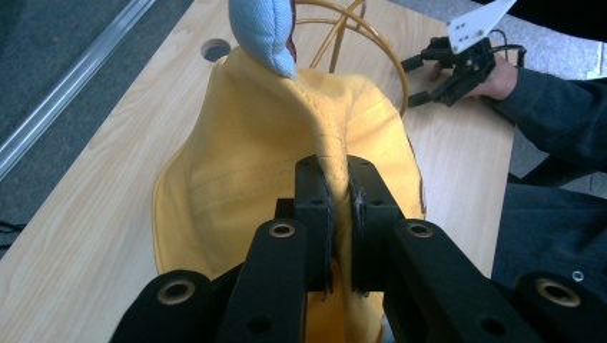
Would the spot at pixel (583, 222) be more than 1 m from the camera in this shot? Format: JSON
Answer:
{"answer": false}
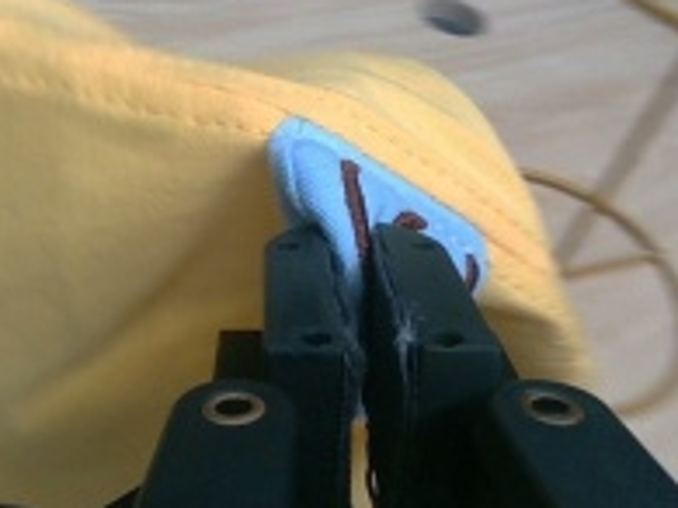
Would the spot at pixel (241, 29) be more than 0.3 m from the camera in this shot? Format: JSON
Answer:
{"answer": true}
